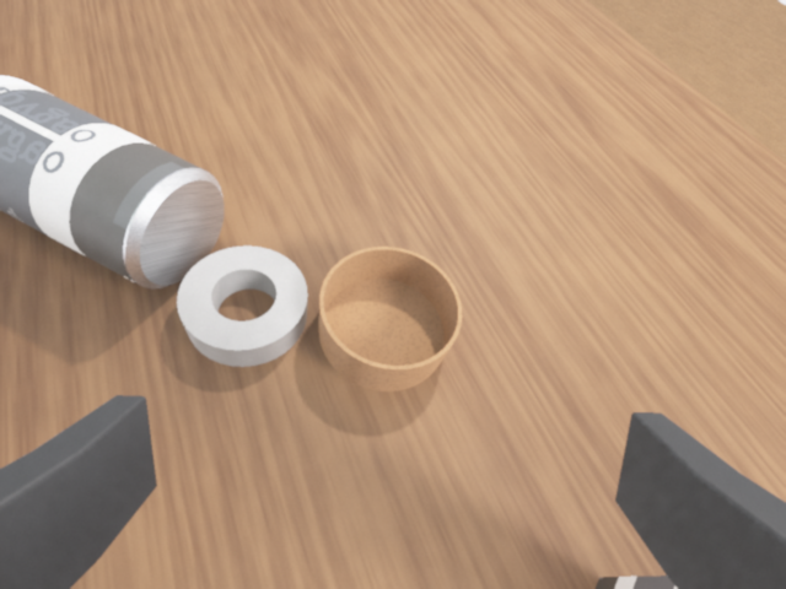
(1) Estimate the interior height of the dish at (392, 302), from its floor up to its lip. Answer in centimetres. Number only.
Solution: 2.7
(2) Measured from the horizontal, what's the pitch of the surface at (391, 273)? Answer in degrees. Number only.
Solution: 87
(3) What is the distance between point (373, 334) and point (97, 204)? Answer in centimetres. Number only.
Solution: 14.3
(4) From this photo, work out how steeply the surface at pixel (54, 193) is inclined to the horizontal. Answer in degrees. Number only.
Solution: 48
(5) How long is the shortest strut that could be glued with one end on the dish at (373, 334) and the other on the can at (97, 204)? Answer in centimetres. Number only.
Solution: 7.1
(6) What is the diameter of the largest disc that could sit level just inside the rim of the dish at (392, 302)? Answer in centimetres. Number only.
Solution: 7.0
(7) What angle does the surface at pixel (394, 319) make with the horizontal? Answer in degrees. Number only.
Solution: 0
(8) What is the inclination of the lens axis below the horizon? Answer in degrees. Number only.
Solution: 55
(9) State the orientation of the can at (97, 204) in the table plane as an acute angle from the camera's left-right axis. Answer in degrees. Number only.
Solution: 26
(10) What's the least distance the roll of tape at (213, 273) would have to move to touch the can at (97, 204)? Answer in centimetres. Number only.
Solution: 0.7
